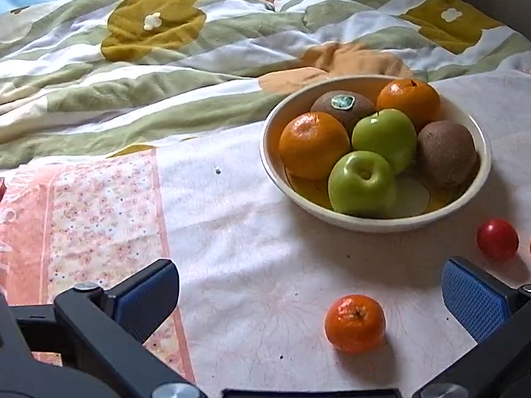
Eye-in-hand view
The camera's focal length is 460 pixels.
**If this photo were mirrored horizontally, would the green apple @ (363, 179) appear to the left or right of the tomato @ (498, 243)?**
Right

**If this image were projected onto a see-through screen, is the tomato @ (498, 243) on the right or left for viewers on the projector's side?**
Right

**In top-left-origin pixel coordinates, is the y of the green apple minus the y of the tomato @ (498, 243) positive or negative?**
Negative

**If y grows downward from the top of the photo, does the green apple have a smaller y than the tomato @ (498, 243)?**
Yes

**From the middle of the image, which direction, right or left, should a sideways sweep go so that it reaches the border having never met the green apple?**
Left

